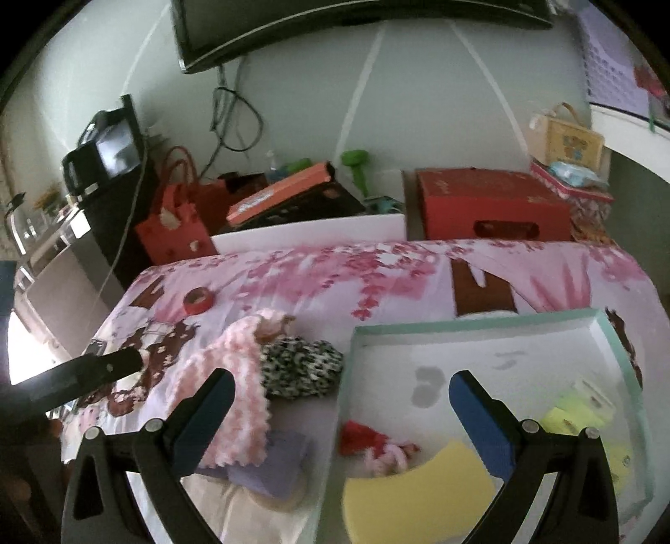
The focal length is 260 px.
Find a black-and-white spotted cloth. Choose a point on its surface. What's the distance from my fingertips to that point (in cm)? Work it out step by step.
Where the fingertips would meet: at (341, 366), depth ≈ 12.9 cm
Black-and-white spotted cloth: at (296, 367), depth ≈ 22.7 cm
Forward = object depth - fingertip depth = 22.7 - 12.9 = 9.8 cm
Right of the fingertips ≈ -4.0 cm
Down from the fingertips ≈ 2.9 cm
Straight-line distance = √(forward² + right² + down²) = √(9.8² + (-4.0)² + 2.9²) = 11.0 cm
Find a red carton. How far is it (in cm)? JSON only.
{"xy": [466, 203], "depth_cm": 40.4}
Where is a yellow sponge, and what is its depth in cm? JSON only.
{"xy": [434, 503], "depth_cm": 11.2}
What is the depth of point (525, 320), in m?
0.206
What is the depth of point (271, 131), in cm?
60.4
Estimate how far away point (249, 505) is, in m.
0.149
